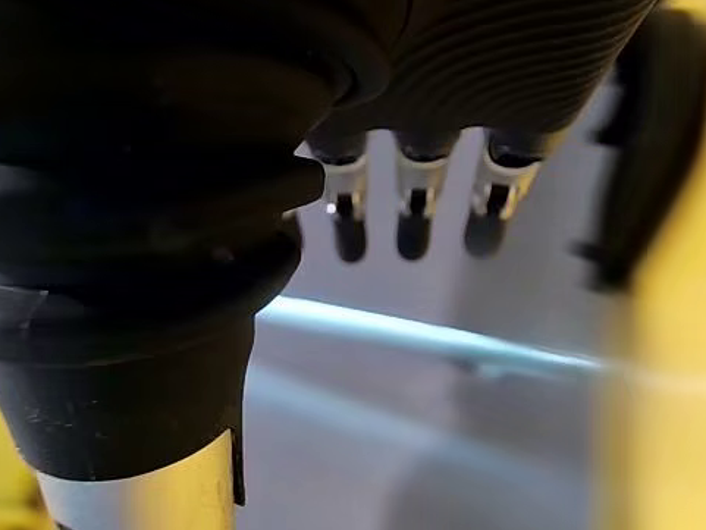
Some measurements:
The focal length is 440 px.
<question>Determine whether point <225, 514> is located at a distance greater than 12 cm from the camera. Write 1 for yes and 0 for no.</question>
<answer>0</answer>
<question>Which of the two, point <143, 357> or point <512, 94>, is further from the camera?</question>
<answer>Point <512, 94>.</answer>
<question>Of point <41, 470> and point <499, 225>, which is a longer way from the camera?</question>
<answer>Point <499, 225>.</answer>
<question>Find the depth of point <339, 19>. Measure in centimetres.</question>
<answer>5.5 cm.</answer>
<question>Distance of point <144, 489> from the lens? Measure in centimetres.</question>
<answer>6.9 cm.</answer>
